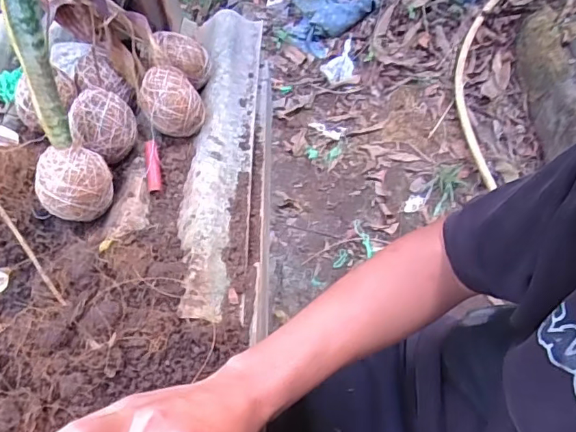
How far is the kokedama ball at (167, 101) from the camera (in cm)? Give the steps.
Opposite edges: (171, 66), (172, 137)
True span ≈ 7.4 cm
Apparent span = √((172 - 171)² + (137 - 66)²) = 71 px
Focal length ≈ 510 px
Distance from the camera = focal length · true span / apparent span = 510 · 7.4 / 71 = 53.2 cm
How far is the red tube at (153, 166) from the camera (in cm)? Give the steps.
Opposite edges: (150, 139), (155, 192)
True span ≈ 5.4 cm
Apparent span = √((155 - 150)² + (192 - 139)²) = 53 px
Distance from the camera = focal length · true span / apparent span = 510 · 5.4 / 53 = 52.0 cm
